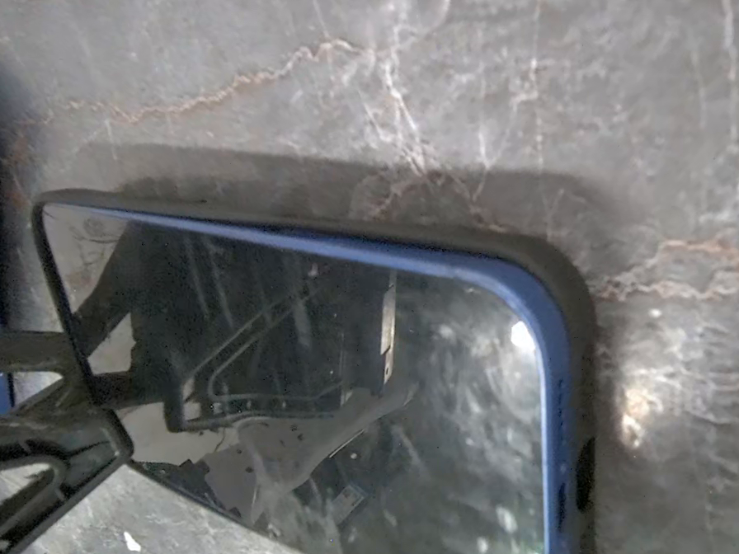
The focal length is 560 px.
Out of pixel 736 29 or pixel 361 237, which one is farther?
pixel 361 237

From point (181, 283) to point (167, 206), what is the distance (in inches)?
0.69

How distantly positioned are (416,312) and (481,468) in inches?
1.13

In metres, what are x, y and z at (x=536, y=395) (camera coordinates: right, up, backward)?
(0.026, -0.017, -0.084)

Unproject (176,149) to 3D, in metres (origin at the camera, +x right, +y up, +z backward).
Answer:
(-0.040, 0.026, -0.147)

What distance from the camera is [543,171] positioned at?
0.08 metres

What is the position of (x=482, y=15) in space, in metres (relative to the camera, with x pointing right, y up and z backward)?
(0.017, 0.036, -0.084)

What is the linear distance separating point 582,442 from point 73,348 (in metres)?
0.15

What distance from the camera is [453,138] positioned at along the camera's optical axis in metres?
0.09

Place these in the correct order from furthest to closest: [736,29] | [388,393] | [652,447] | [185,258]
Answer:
[185,258] > [388,393] > [652,447] > [736,29]

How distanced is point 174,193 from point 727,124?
0.412ft

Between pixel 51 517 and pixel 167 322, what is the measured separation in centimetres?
5.2

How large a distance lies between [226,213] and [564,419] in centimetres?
8.9

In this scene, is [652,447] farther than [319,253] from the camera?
No

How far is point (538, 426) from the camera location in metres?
0.09

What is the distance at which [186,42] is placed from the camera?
0.13 m

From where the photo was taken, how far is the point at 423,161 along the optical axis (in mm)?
99

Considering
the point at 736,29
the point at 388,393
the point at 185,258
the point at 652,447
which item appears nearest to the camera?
the point at 736,29

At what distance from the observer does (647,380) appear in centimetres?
7.9

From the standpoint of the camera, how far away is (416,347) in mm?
100

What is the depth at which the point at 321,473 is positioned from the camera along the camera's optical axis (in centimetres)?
13.2

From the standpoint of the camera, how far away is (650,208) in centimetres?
7.3

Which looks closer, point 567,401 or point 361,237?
point 567,401
